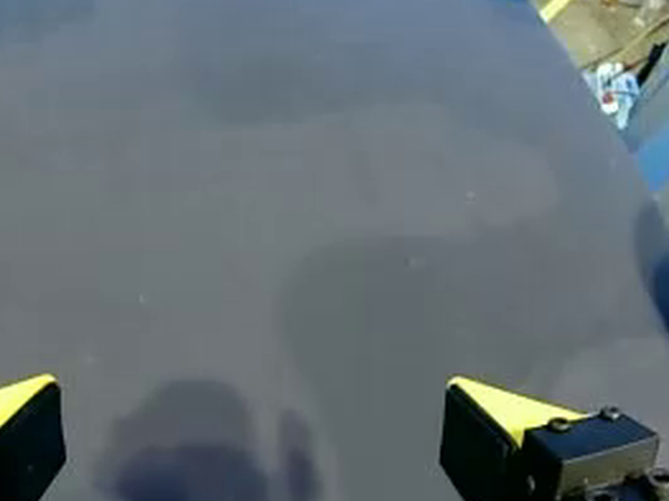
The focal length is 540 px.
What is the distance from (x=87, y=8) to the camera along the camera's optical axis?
0.444 meters

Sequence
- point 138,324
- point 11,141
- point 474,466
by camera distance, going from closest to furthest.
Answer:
point 474,466
point 138,324
point 11,141

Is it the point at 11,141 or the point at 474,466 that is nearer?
the point at 474,466

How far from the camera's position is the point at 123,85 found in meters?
0.417

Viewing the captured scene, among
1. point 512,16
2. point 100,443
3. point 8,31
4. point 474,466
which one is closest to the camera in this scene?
point 474,466

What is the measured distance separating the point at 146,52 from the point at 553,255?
400 mm

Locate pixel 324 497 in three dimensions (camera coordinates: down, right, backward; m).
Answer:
(0.162, -0.002, -0.327)

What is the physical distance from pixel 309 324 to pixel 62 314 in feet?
0.561

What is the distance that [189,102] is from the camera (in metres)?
0.422

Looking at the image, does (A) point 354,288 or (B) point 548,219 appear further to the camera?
(B) point 548,219

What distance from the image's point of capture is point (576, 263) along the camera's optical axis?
0.440 meters

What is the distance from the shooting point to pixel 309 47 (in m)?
0.475

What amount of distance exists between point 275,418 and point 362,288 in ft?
0.366

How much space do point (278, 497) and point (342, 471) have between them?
1.75 inches

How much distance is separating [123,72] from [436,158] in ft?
0.925

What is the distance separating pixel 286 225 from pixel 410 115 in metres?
0.159

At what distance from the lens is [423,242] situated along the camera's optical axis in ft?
1.366

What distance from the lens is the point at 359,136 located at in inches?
17.50

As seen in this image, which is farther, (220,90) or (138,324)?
(220,90)

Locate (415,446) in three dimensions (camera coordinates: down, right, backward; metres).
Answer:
(0.135, 0.059, -0.353)

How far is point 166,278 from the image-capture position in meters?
0.361

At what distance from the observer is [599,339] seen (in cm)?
41.6

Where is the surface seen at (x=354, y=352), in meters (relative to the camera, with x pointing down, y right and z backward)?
(0.071, 0.015, -0.370)
